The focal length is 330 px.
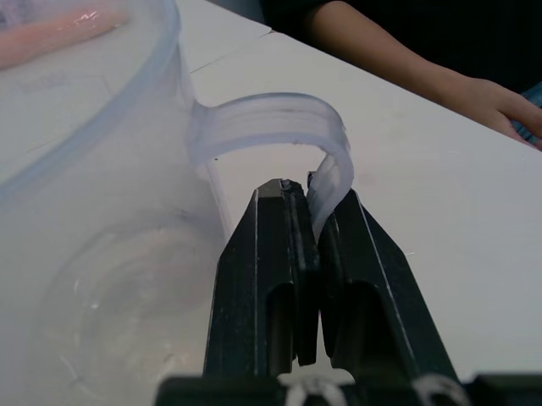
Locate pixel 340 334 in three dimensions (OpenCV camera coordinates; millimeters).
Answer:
(13, 25, 61)

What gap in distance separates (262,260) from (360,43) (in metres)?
0.46

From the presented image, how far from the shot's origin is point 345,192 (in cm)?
6.7

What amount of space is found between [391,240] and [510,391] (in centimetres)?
2.8

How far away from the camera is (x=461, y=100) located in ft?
1.27

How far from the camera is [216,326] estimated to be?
55 mm

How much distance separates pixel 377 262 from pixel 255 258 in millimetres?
22

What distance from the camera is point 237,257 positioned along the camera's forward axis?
0.199ft

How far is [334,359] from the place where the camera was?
0.06 m

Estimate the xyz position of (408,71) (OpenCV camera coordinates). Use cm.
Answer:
(17.4, -16.3, 41.7)

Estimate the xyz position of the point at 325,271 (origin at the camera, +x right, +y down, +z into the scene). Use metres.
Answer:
(0.010, 0.013, 0.061)

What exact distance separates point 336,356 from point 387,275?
0.02 metres

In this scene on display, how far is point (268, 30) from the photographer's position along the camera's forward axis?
0.35m

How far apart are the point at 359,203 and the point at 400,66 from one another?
1.371 ft

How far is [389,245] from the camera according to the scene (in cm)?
6.2

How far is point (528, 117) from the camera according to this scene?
0.37 m

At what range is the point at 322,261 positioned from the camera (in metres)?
0.06
